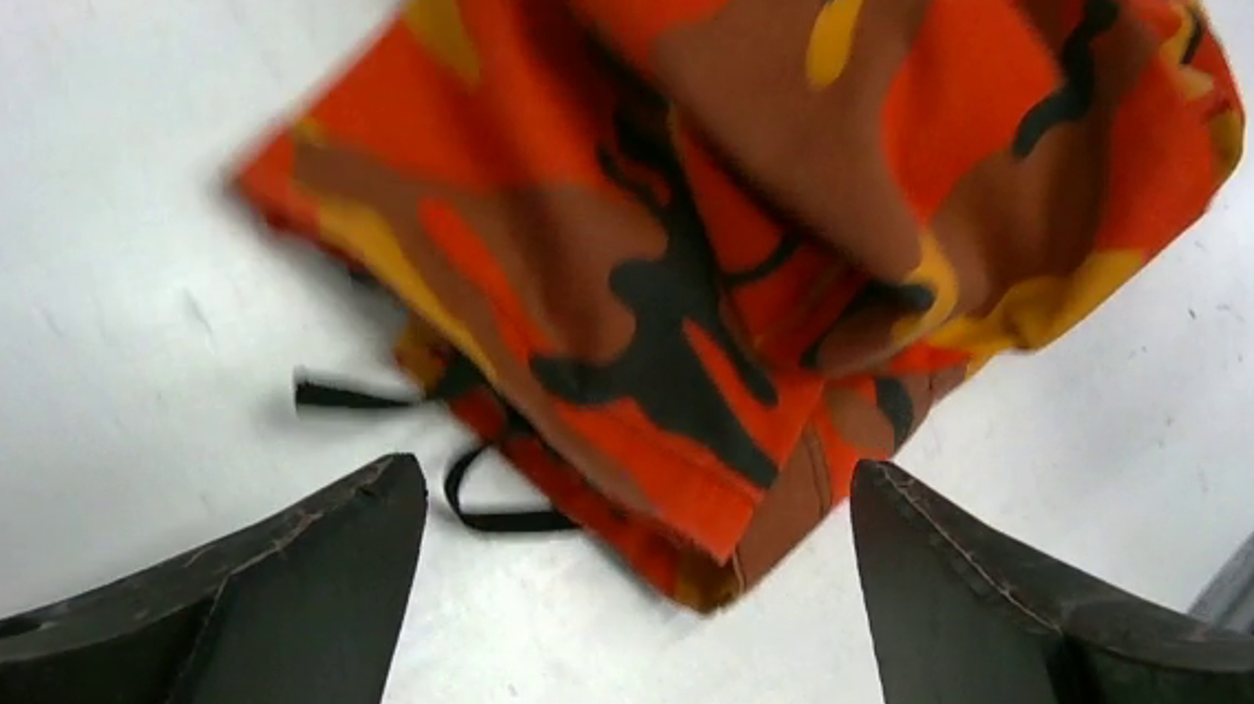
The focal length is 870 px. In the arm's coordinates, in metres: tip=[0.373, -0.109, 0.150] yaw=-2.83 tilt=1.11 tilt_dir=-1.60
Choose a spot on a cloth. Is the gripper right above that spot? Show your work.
Cloth: pixel (749, 140)
Where the gripper would land: (399, 478)
Error right in the image ≈ 0.068 m
Error up in the image ≈ 0.094 m
Image right, in the arm's axes = (cos(yaw), sin(yaw)) = (cos(-2.83), sin(-2.83)) = (-0.952, -0.307)
Image up, in the arm's axes = (-sin(yaw), cos(yaw)) = (0.307, -0.952)
Move = error right × image right + error up × image up = 0.068 × (-0.952, -0.307) + 0.094 × (0.307, -0.952) = (-0.036, -0.110) m
Target = tip + move = (0.373, -0.109) + (-0.036, -0.110) = (0.337, -0.219) m
Distance to move = √((-0.036)² + (-0.110)²) = 0.116 m
Lined up (within 0.02 m)? 0.116 ≥ 0.02, so no
